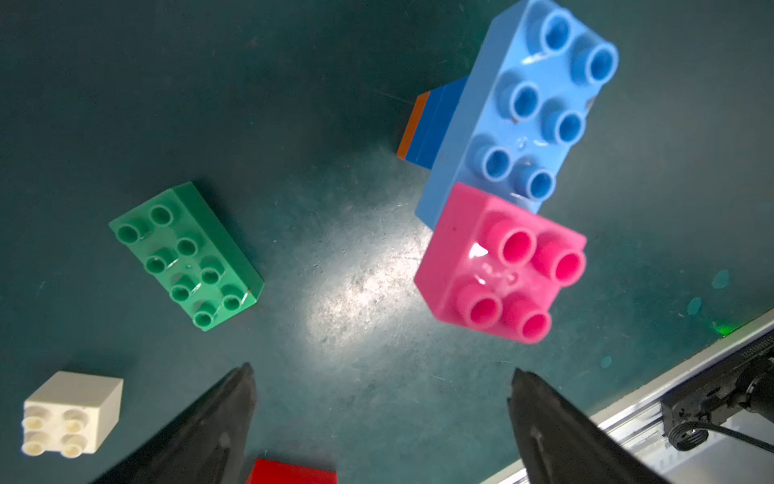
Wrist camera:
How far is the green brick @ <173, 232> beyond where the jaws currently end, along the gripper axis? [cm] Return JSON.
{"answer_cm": 5}
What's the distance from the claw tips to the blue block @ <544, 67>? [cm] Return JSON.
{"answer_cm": 10}
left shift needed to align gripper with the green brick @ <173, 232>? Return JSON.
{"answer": true}
